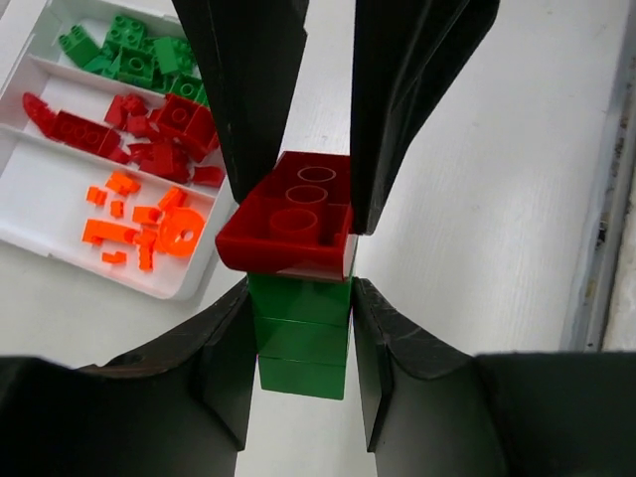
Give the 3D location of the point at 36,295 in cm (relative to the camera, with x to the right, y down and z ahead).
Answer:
(-29.2, 5.3, 39.5)

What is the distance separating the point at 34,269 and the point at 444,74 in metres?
0.449

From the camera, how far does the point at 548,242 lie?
354 mm

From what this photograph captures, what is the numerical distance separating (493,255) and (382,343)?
1.018ft

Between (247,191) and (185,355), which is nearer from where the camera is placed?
(185,355)

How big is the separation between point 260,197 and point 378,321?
51 mm

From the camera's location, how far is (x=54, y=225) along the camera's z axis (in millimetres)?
403

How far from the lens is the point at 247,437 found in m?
0.347

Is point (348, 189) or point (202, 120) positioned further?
point (202, 120)

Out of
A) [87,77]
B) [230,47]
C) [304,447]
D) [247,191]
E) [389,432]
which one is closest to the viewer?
[389,432]

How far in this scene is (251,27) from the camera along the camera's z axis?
0.100m

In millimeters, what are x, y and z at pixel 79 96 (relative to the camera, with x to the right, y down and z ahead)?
(-269, -163, 427)

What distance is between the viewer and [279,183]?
130 mm

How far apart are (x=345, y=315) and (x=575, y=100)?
0.389 metres

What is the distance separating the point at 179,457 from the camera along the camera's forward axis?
0.069 m

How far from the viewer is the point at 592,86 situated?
380mm

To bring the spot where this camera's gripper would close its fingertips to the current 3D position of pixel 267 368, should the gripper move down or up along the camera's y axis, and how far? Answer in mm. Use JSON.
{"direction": "down", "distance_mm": 28}

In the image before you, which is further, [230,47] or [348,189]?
[348,189]

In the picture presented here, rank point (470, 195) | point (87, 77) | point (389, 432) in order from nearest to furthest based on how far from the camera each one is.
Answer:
point (389, 432) → point (470, 195) → point (87, 77)

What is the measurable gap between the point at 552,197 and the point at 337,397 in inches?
12.59

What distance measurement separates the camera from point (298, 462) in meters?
0.338

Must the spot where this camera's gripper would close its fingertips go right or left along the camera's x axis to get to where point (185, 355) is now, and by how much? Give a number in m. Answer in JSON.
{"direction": "left", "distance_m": 0.021}

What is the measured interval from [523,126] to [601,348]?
0.215 metres

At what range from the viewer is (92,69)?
1.360 ft

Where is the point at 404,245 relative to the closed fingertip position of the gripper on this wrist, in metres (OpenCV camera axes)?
(0.085, -0.014, 0.218)

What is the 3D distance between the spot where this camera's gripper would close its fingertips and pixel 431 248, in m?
0.241

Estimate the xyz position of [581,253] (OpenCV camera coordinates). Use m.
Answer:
(0.237, 0.009, 0.350)
